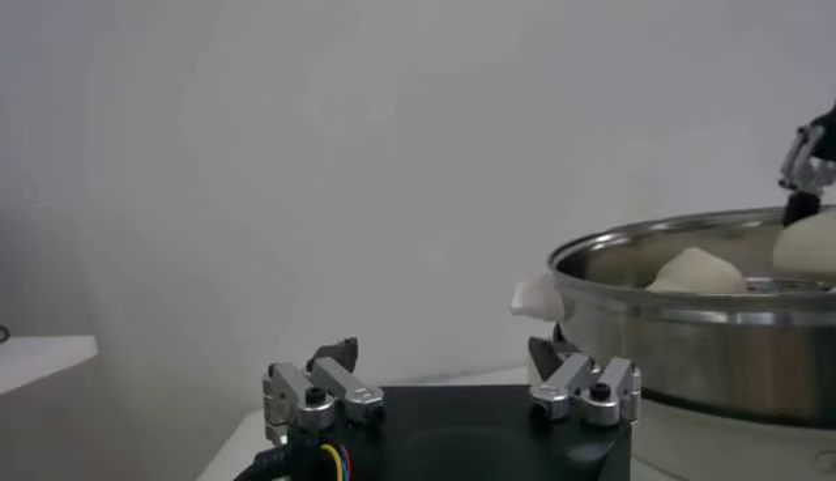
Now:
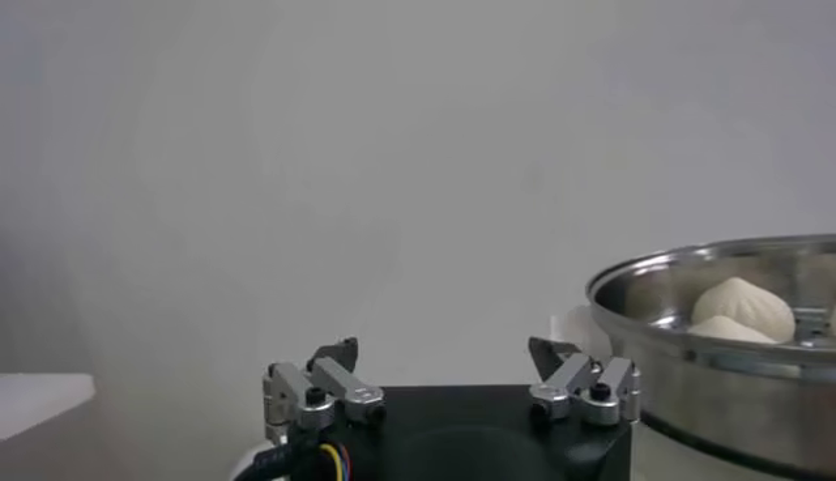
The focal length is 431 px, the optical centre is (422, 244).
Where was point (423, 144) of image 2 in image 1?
[407, 128]
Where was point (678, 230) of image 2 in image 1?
[652, 210]
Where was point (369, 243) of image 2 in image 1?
[355, 223]
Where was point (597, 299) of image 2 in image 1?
[559, 268]
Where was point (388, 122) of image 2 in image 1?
[373, 107]
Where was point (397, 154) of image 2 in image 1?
[382, 138]
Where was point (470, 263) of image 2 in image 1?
[452, 242]
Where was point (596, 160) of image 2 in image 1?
[572, 142]
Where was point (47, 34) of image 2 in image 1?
[49, 24]
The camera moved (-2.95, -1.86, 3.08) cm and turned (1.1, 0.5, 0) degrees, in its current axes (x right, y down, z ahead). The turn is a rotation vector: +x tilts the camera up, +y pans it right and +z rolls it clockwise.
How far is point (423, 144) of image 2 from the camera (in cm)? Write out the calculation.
Match in image 1: (407, 128)
Lens distortion: small
Corrected for the turn = (407, 128) rotated by (-1.1, -0.5, 0) degrees = (403, 137)
Parallax in x = 403 - 423 = -20 px
Pixels from centre = 403 - 422 = -19 px
Depth = (focal length × move right - pixels from centre × move ahead) / parallax = (431 × (-2.95) - (-19) × 3.08) / (-20) = (-1271.45 - (-58.52)) / (-20) = -1212.93 / (-20) = 60.6 cm
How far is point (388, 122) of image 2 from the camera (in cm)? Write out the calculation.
Match in image 1: (373, 107)
Lens distortion: small
Corrected for the turn = (373, 107) rotated by (-1.1, -0.5, 0) degrees = (369, 116)
Parallax in x = 369 - 388 = -19 px
Pixels from centre = 369 - 422 = -53 px
Depth = (focal length × move right - pixels from centre × move ahead) / parallax = (431 × (-2.95) - (-53) × 3.08) / (-19) = (-1271.45 - (-163.24)) / (-19) = -1108.21 / (-19) = 58.3 cm
